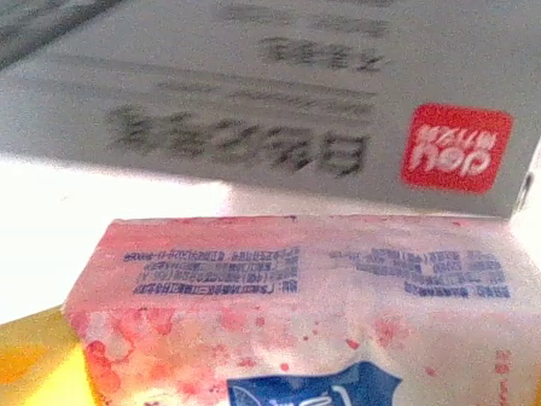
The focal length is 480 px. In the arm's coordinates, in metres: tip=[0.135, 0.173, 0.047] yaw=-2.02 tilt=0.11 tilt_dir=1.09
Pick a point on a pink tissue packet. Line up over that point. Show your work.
Pink tissue packet: pixel (308, 324)
Where the gripper would land: (311, 315)
Gap right in the picture ≈ 0.001 m
Gap up in the picture ≈ 0.018 m
Picture right, in the arm's axes = (cos(yaw), sin(yaw)) = (cos(-2.02), sin(-2.02)) = (-0.434, -0.901)
Picture up, in the arm's axes = (-sin(yaw), cos(yaw)) = (0.901, -0.434)
Move = gap right * picture right + gap up * picture up = 0.001 * (-0.434, -0.901) + 0.018 * (0.901, -0.434) = (0.016, -0.009) m
New position = tip + move = (0.135, 0.173) + (0.016, -0.009) = (0.151, 0.164) m
Length of the move = sqrt(0.016^2 + (-0.009)^2) = 0.018 m
Lined up before moving (within 0.02 m)? 0.018 < 0.02, so yes
